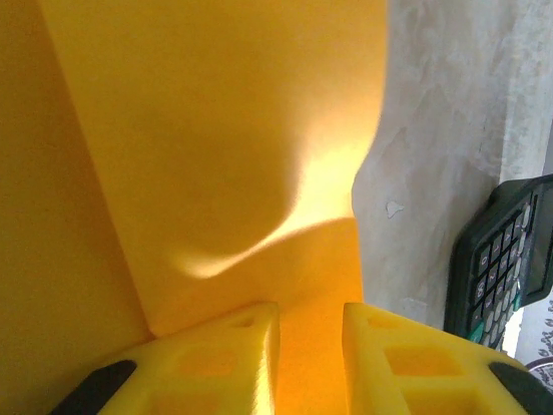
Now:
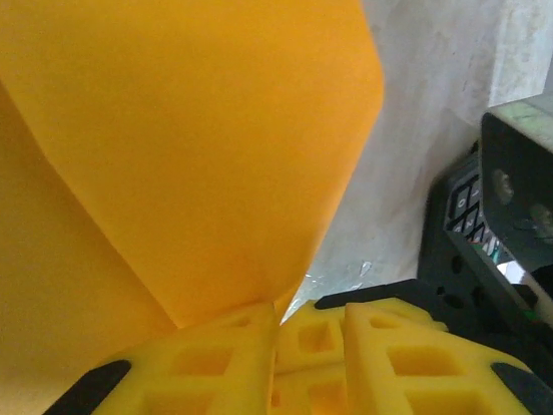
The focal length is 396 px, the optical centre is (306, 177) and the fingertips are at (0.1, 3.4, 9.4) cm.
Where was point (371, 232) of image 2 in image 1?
[402, 303]
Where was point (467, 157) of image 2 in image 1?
[486, 213]
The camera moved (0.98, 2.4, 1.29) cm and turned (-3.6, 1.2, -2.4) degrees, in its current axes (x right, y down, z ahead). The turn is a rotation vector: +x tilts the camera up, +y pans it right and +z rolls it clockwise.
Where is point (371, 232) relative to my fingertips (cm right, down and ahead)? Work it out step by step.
In image 1: (402, 303)
Lens distortion: small
With the camera's turn undone = (402, 303) rotated by (3.6, -1.2, 2.4) degrees = (387, 279)
Parallax in y = 279 - 232 = 47 px
Pixels from centre = 279 - 177 = 102 px
Depth = (focal length · move down - pixels from centre · move ahead) / parallax = (396 · 2.4 - 102 · 1.29) / 47 = (950.4 - 131.58) / 47 = 818.82 / 47 = 17.4 cm
Right of the camera = (x - centre x) · depth / focal length = (371 - 306) · 17.4 / 396 = 2.9 cm
Down from the camera = (y - centre y) · depth / focal length = (232 - 177) · 17.4 / 396 = 2.4 cm
Offset = (right, down, depth) - fingertips = (2.9, 2.4, 17.4) - (0.1, 3.4, 9.4) = (2.8, -1.0, 8.0) cm
Would closing now pinch that exact spot? no
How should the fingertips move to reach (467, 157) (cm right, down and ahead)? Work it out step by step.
In image 1: (486, 213)
Lens distortion: small
With the camera's turn undone = (486, 213) rotated by (3.6, -1.2, 2.4) degrees = (474, 195)
Parallax in y = 195 - 157 = 38 px
Pixels from centre = 195 - 177 = 18 px
Depth = (focal length · move down - pixels from centre · move ahead) / parallax = (396 · 2.4 - 18 · 1.29) / 38 = (950.4 - 23.22) / 38 = 927.18 / 38 = 24.4 cm
Right of the camera = (x - centre x) · depth / focal length = (467 - 306) · 24.4 / 396 = 9.9 cm
Down from the camera = (y - centre y) · depth / focal length = (157 - 177) · 24.4 / 396 = -1.2 cm
Offset = (right, down, depth) - fingertips = (9.9, -1.2, 24.4) - (0.1, 3.4, 9.4) = (9.8, -4.6, 15.0) cm
Would closing now pinch that exact spot? no
